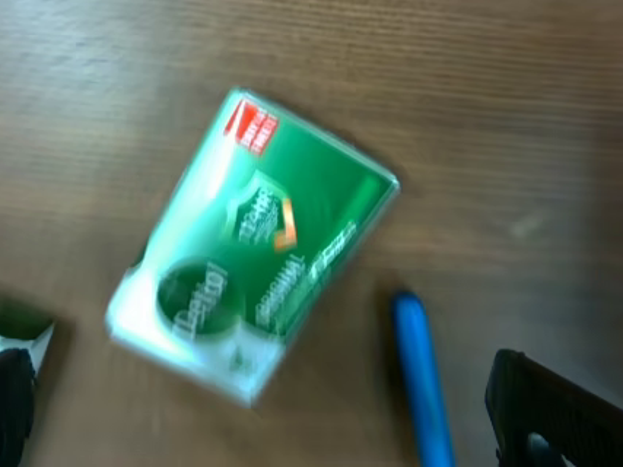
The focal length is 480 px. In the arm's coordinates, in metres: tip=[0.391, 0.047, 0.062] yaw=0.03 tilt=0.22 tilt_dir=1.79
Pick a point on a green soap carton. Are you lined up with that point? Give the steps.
Green soap carton: at (283, 196)
Where the gripper would land: (266, 278)
Gap right in the image ≈ 0.005 m
Gap up in the image ≈ 0.026 m
Image right, in the arm's axes = (cos(yaw), sin(yaw)) = (cos(0.03), sin(0.03)) = (1.000, 0.030)
Image up, in the arm's axes = (-sin(yaw), cos(yaw)) = (-0.030, 1.000)
Move = gap right × image right + gap up × image up = 0.005 × (1.000, 0.030) + 0.026 × (-0.030, 1.000) = (0.004, 0.026) m
Target = tip + move = (0.391, 0.047) + (0.004, 0.026) = (0.395, 0.073) m
Distance to move = √(0.004² + 0.026²) = 0.026 m
Lined up (within 0.02 m)? 0.026 ≥ 0.02, so no
